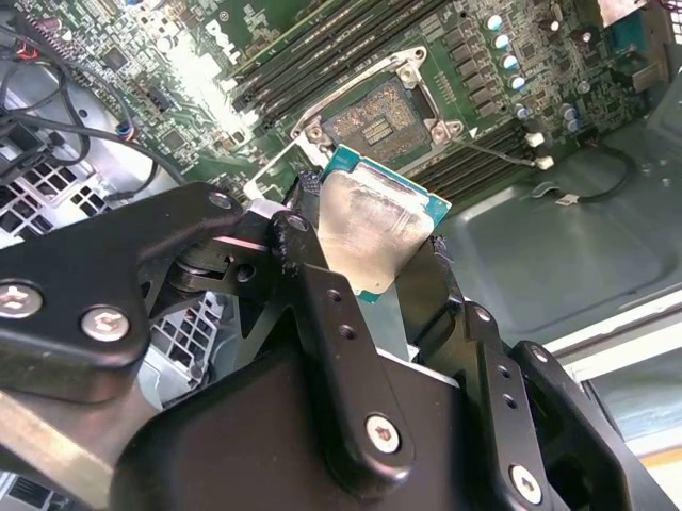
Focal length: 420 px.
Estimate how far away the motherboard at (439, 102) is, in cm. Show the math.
Real span ≈ 34.4 cm
Edge pixels: (129, 102), (646, 102)
Span in pixels = 646 − 129 = 517 px
Depth = focal length × real span ÷ span in pixels = 420 × 34.4 ÷ 517 = 27.9 cm
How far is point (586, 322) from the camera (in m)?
0.202
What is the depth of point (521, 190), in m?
0.310
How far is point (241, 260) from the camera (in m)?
0.105
